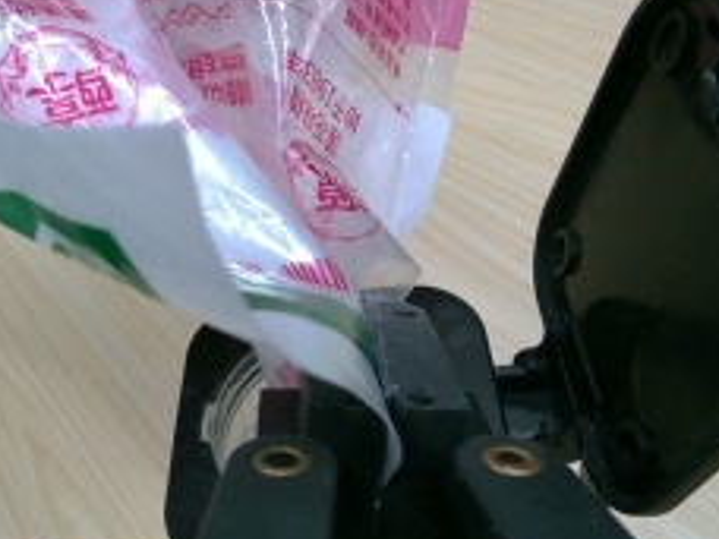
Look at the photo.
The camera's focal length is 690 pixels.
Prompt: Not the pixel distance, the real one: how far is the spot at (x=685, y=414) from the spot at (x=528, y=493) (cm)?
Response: Around 5.4 centimetres

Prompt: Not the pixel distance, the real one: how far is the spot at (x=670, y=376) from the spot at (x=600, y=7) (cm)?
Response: Around 38.2 centimetres

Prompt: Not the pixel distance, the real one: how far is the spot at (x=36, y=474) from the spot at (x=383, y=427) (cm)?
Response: Around 20.5 centimetres

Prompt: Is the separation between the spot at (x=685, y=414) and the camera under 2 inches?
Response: No

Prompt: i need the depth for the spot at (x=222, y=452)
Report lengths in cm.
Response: Around 14.7 centimetres

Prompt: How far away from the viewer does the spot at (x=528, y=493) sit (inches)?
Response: Around 2.7 inches

